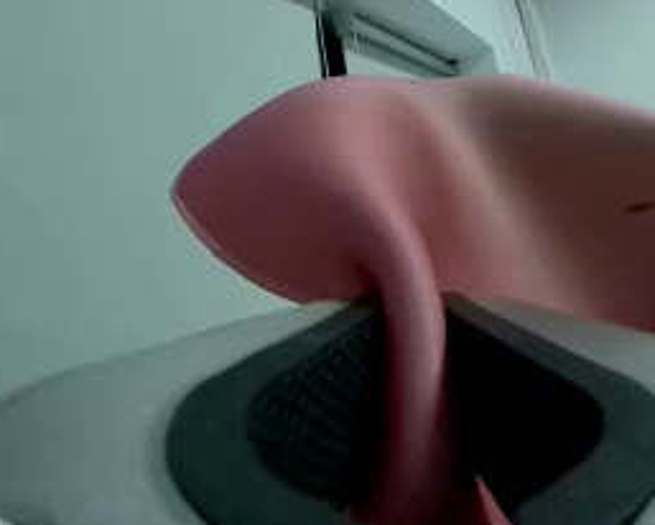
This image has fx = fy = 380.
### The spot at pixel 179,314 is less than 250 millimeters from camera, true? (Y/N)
N

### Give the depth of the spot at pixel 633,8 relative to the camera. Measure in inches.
roughly 66.3 inches

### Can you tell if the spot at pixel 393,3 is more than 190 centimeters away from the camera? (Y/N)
N

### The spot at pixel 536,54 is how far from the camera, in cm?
roughly 204.1 centimeters

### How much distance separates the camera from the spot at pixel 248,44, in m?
roughly 0.637 meters

